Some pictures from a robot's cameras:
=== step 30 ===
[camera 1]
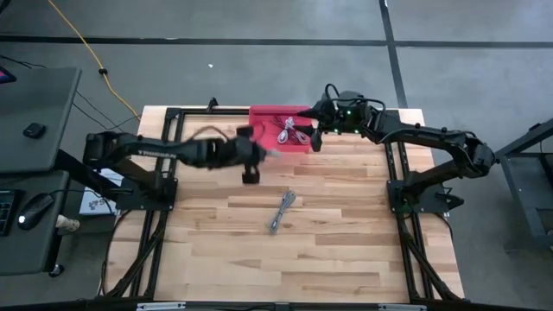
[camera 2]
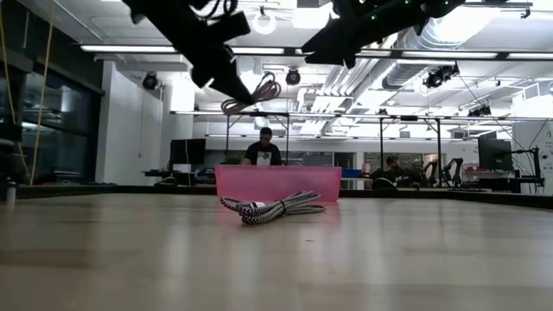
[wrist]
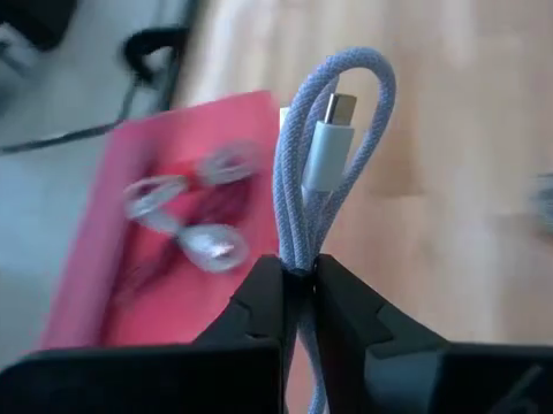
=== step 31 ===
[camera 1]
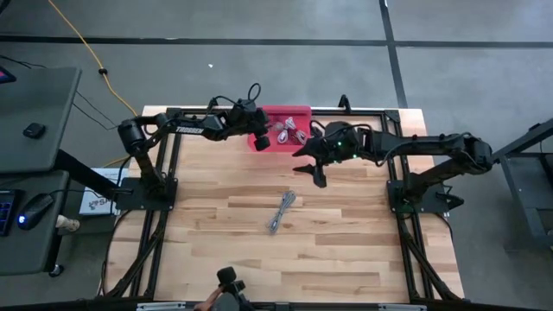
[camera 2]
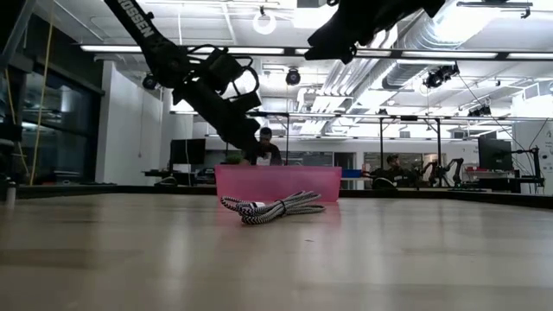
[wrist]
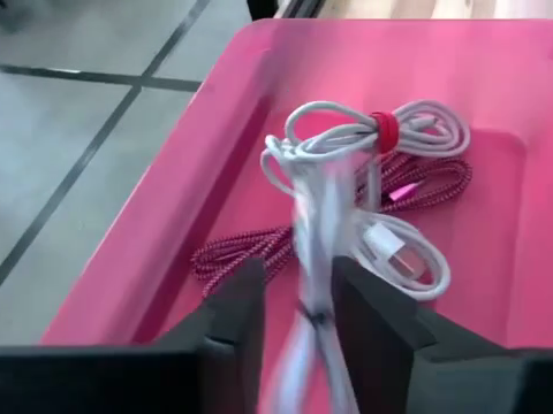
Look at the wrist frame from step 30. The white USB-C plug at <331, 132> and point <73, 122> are 2570 mm apart.
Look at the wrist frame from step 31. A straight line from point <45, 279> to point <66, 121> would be 878 mm long.
